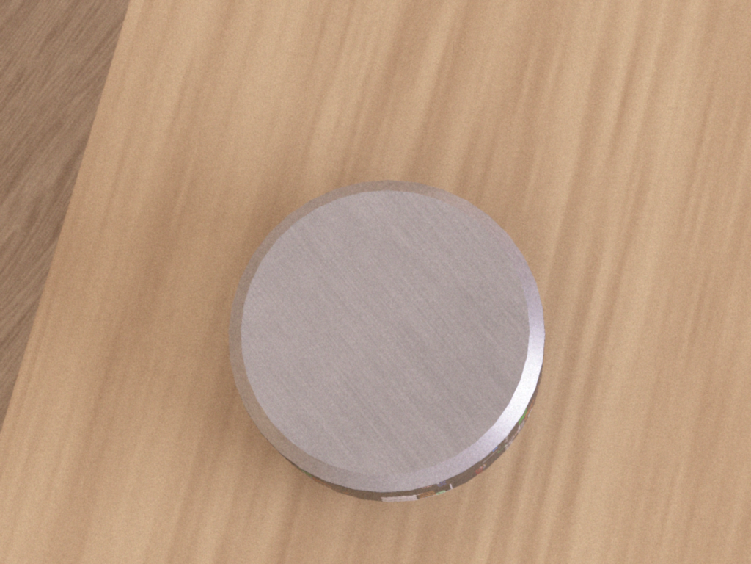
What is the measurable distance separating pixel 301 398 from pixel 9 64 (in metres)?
1.730

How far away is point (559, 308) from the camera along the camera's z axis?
507 mm

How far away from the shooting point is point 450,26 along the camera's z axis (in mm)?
528

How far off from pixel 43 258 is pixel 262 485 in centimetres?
160.8

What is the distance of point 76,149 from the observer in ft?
6.874

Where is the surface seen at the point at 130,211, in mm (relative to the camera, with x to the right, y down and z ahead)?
(-72, -21, 523)

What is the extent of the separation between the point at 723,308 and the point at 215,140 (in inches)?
6.10

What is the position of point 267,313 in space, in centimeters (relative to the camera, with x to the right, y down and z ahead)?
(-2.9, 0.9, 47.7)

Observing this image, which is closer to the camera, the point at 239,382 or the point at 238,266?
the point at 239,382

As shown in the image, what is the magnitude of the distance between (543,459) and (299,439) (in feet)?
0.240

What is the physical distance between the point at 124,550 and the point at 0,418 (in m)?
1.574

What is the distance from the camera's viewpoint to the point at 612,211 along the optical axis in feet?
1.678

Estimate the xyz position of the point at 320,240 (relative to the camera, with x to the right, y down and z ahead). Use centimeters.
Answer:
(-1.5, -1.1, 48.0)

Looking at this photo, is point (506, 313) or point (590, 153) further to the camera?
point (590, 153)

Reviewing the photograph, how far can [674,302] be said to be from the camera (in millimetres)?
504

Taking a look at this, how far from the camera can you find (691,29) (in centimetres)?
52.1

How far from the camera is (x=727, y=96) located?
1.694 ft

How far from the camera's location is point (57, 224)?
6.814ft

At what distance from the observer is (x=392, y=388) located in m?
0.470

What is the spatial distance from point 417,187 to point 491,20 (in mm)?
71
